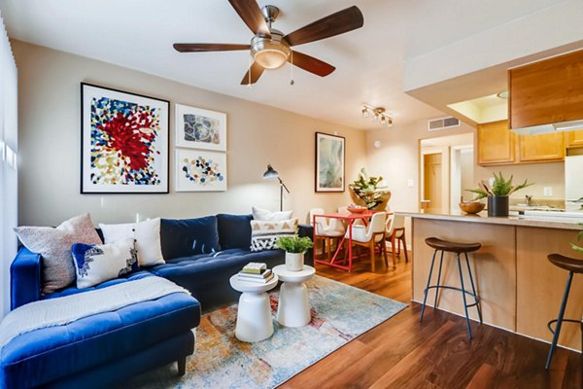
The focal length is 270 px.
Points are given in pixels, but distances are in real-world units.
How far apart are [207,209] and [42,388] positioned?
2383 millimetres

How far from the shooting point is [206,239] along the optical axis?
10.3ft

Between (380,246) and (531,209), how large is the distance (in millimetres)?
2088

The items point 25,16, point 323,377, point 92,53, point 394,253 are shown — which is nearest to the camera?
point 323,377

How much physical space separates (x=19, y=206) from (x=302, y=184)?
3502 millimetres

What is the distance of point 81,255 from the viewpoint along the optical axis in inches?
79.7

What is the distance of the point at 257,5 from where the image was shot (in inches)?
60.9

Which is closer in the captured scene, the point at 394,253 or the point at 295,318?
the point at 295,318

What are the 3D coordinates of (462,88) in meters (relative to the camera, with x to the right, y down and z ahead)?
(1.62, -1.01, 2.54)

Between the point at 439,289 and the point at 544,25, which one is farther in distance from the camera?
the point at 439,289

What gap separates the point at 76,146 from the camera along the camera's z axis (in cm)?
261

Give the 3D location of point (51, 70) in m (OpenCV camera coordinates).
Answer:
(-2.22, -1.15, 2.50)

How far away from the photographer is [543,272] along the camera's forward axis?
2154 mm

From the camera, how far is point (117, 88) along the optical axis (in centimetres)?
283

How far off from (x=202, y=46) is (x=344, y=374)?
8.04 feet

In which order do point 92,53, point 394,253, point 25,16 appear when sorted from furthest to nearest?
point 394,253 > point 92,53 > point 25,16

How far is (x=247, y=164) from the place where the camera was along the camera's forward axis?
393 centimetres

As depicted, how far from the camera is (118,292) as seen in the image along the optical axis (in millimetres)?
1799

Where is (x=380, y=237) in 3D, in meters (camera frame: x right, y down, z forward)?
(1.36, 0.66, 4.10)

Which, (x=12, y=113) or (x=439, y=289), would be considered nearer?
(x=12, y=113)

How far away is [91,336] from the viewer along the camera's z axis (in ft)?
4.49

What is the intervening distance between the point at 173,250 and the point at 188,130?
4.75 ft

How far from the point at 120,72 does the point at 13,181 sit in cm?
145
